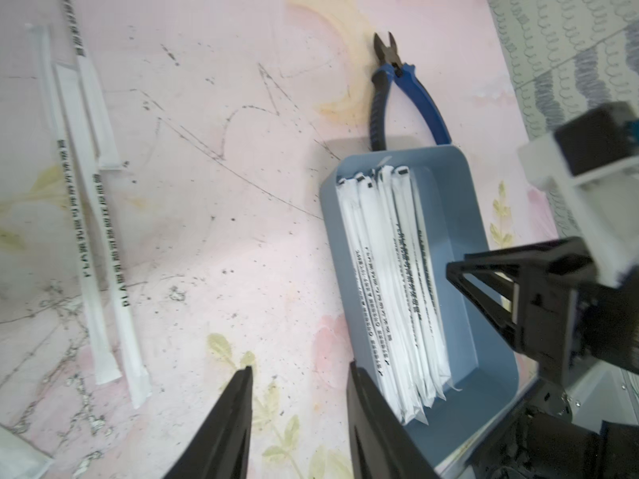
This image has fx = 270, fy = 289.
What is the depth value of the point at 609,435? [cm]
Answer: About 29.6 cm
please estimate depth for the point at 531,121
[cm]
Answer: About 50.1 cm
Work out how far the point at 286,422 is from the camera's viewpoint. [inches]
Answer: About 9.1 in
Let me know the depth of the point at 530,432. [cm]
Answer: About 34.0 cm
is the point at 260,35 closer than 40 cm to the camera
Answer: Yep
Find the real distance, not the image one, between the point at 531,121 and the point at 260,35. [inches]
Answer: About 19.5 in
